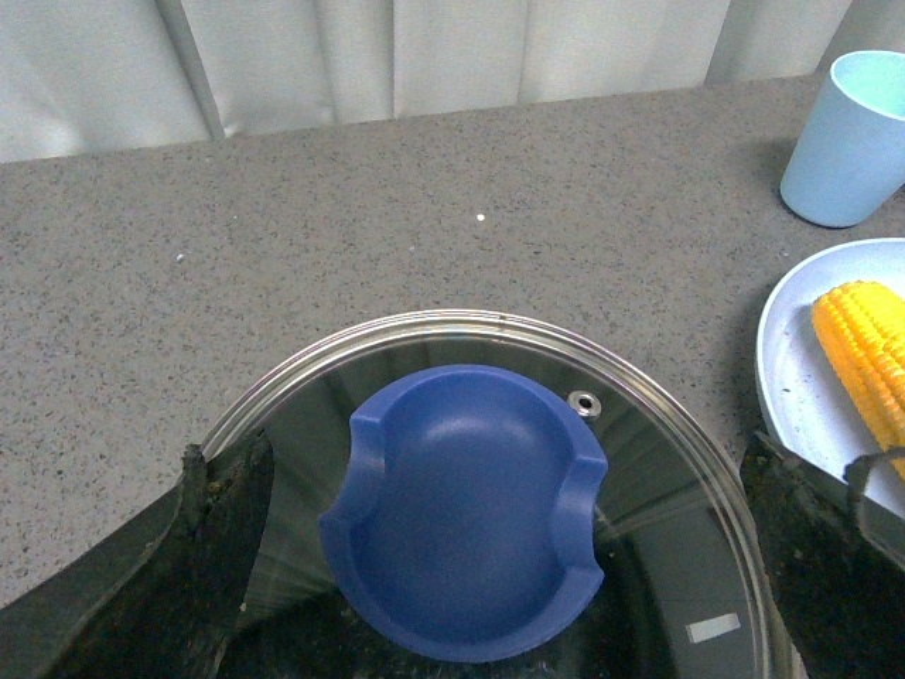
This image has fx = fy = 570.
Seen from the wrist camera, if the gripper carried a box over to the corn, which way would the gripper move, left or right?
right
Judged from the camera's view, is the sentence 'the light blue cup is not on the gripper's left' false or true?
true
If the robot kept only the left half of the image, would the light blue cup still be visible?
no
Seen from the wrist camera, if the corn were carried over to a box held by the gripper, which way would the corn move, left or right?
left
